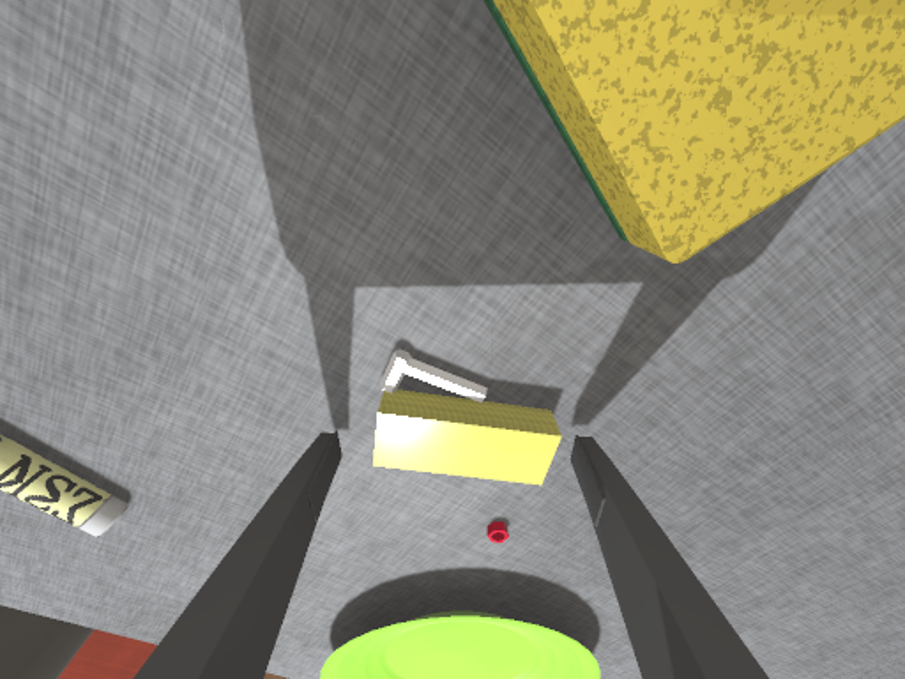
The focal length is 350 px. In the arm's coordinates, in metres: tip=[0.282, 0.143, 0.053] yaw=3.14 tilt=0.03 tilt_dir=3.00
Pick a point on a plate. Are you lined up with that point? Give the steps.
Plate: pixel (462, 651)
Going straight down, the gripper lands at: (455, 428)
Gap right in the image ≈ 0.005 m
Gap up in the image ≈ -0.193 m
Image right, in the arm's axes = (cos(yaw), sin(yaw)) = (cos(3.14), sin(3.14)) = (-1.000, 0.002)
Image up, in the arm's axes = (-sin(yaw), cos(yaw)) = (-0.002, -1.000)
Move = gap right * image right + gap up * image up = 0.005 * (-1.000, 0.002) + (-0.193) * (-0.002, -1.000) = (-0.005, 0.193) m
New position = tip + move = (0.282, 0.143) + (-0.005, 0.193) = (0.277, 0.336) m
Distance to move = sqrt((-0.005)^2 + 0.193^2) = 0.193 m
Lined up (within 0.02 m)? 0.193 >= 0.02, so no
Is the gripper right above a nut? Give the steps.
Nut: pixel (497, 531)
Going straight down, the gripper lands at: (455, 428)
Gap right in the image ≈ 0.021 m
Gap up in the image ≈ -0.062 m
Image right, in the arm's axes = (cos(yaw), sin(yaw)) = (cos(3.14), sin(3.14)) = (-1.000, 0.002)
Image up, in the arm's axes = (-sin(yaw), cos(yaw)) = (-0.002, -1.000)
Move = gap right * image right + gap up * image up = 0.021 * (-1.000, 0.002) + (-0.062) * (-0.002, -1.000) = (-0.021, 0.062) m
New position = tip + move = (0.282, 0.143) + (-0.021, 0.062) = (0.261, 0.205) m
Distance to move = sqrt((-0.021)^2 + 0.062^2) = 0.065 m
Lined up (within 0.02 m)? 0.065 >= 0.02, so no
